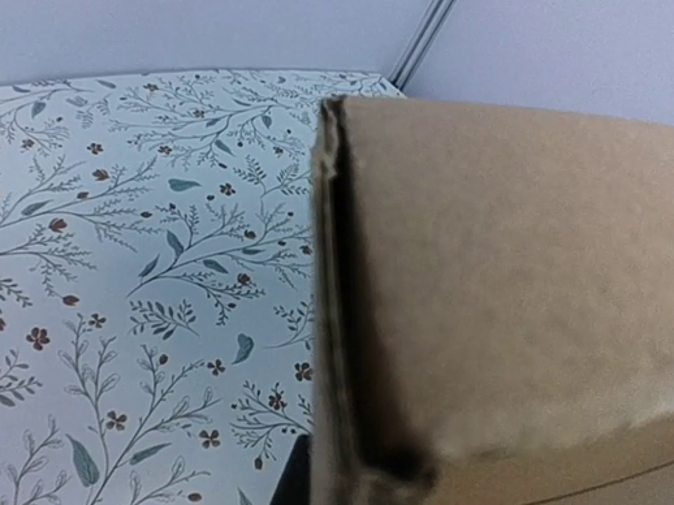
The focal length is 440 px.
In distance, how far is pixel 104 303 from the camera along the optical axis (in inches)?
11.63

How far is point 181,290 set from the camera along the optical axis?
0.334 meters

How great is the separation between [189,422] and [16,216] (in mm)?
220

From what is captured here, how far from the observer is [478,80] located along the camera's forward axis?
77.4 centimetres

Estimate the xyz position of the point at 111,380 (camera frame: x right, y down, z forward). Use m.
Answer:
(-0.149, 0.087, 0.262)

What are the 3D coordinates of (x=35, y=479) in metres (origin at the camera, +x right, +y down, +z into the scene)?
(-0.176, 0.137, 0.197)

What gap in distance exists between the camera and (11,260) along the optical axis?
0.903ft

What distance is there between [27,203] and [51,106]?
5.91 inches

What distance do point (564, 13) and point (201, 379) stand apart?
0.770m

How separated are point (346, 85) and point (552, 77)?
0.367 meters

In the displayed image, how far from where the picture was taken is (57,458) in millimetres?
213

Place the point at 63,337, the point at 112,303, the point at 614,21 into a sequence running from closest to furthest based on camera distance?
the point at 63,337 → the point at 112,303 → the point at 614,21

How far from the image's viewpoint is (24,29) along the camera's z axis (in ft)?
1.159

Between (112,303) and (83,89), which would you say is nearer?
(112,303)

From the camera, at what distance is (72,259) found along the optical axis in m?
0.303

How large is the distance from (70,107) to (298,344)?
351mm

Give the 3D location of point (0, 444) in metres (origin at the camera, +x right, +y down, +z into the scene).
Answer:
(-0.201, 0.120, 0.198)

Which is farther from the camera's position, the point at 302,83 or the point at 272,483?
the point at 302,83

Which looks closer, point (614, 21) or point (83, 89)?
point (83, 89)

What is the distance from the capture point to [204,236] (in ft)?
1.249

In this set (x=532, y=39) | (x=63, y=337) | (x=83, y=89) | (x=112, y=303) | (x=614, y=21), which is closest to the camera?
(x=63, y=337)

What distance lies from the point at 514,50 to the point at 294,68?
401mm

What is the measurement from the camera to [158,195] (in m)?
0.386
